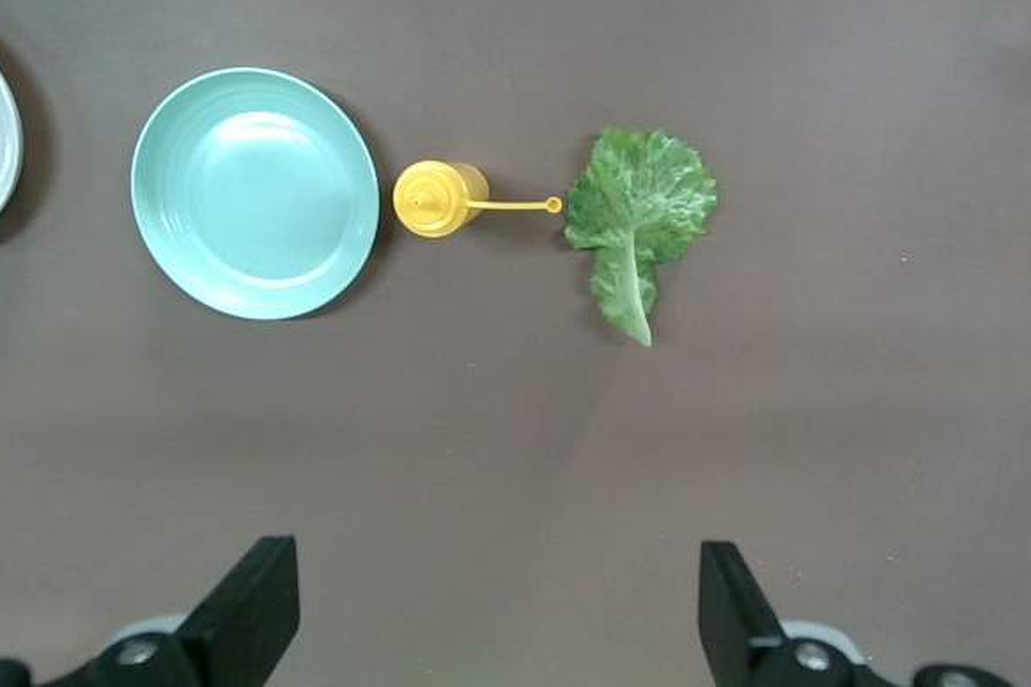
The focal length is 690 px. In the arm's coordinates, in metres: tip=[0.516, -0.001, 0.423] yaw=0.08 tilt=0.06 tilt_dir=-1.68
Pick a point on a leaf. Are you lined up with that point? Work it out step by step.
Leaf: at (642, 202)
Spot straight below the gripper: (538, 290)
Error right in the image ~ 0.085 m
Error up in the image ~ 0.073 m
Image right, in the arm's axes = (cos(yaw), sin(yaw)) = (cos(0.08), sin(0.08)) = (0.997, 0.080)
Image up, in the arm's axes = (-sin(yaw), cos(yaw)) = (-0.080, 0.997)
Move = error right * image right + error up * image up = 0.085 * (0.997, 0.080) + 0.073 * (-0.080, 0.997) = (0.079, 0.080) m
New position = tip + move = (0.516, -0.001) + (0.079, 0.080) = (0.595, 0.079) m
Length of the move = sqrt(0.079**2 + 0.080**2) = 0.112 m
Lined up (within 0.02 m)? 0.112 >= 0.02, so no
